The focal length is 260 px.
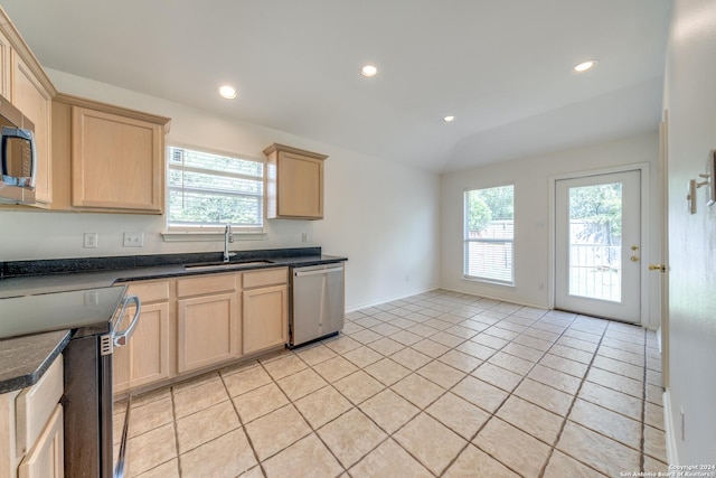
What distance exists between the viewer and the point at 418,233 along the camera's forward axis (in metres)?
4.99

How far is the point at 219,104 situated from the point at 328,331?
2636 mm

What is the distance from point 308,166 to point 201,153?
3.62 feet

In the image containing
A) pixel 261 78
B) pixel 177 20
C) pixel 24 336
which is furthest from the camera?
pixel 261 78

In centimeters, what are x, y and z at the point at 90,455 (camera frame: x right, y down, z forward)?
(-96, 78, 95)

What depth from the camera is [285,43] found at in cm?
215

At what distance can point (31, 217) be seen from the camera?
6.44ft

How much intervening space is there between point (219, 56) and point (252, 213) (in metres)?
1.51

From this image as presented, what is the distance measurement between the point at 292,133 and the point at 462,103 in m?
2.09

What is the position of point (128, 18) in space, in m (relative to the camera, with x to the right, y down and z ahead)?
(-1.60, -1.54, 1.84)

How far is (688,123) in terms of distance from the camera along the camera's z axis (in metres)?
1.13

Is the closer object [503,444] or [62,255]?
[503,444]

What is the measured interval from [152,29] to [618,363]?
4723 millimetres

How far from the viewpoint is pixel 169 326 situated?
6.64 feet

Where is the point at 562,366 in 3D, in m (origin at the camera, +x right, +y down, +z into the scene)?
(1.82, 1.14, 2.36)

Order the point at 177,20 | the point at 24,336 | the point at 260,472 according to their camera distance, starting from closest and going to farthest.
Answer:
the point at 24,336
the point at 260,472
the point at 177,20

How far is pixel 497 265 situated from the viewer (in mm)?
4625

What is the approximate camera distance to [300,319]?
8.90ft

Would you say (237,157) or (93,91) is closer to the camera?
(93,91)

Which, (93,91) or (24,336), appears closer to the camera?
(24,336)

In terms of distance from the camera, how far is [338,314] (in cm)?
302

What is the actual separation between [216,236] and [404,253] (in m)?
3.05

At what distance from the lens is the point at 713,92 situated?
0.79 meters
